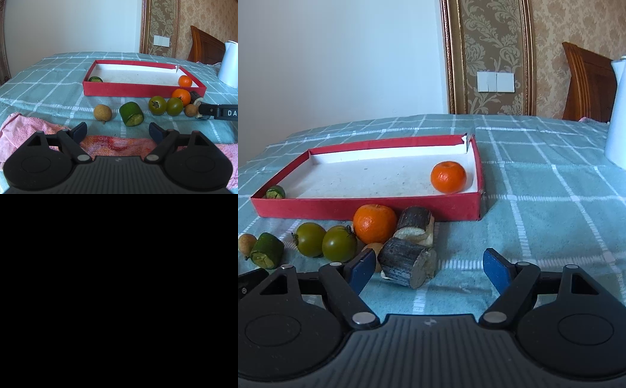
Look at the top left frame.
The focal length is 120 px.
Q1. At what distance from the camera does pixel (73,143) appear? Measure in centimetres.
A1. Close to 8cm.

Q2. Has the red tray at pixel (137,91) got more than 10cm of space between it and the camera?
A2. yes

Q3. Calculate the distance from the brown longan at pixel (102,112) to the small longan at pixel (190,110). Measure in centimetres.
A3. 16cm

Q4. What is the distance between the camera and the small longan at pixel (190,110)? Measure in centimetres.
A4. Roughly 19cm from the viewpoint.

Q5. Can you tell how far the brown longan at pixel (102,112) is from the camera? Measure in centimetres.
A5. 18cm.

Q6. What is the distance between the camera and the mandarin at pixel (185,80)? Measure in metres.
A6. The depth is 0.29m.

